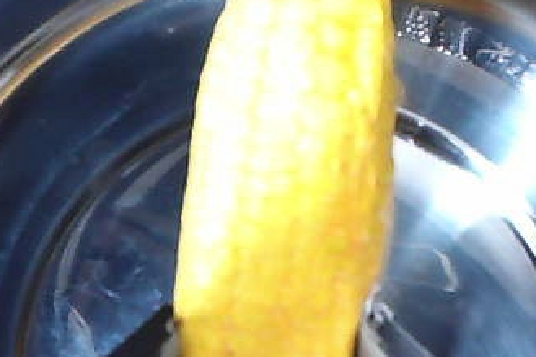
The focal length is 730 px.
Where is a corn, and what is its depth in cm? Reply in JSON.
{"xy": [287, 196], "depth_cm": 11.3}
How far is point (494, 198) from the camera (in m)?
0.172
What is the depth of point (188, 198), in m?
0.121
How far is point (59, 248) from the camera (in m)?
0.193
